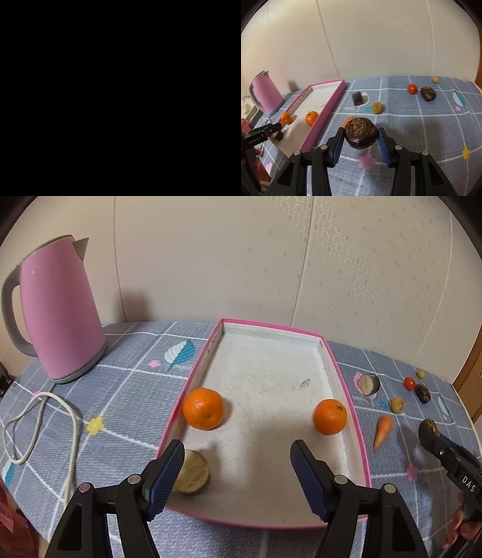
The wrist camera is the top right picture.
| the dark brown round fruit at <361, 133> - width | 1.5 in. |
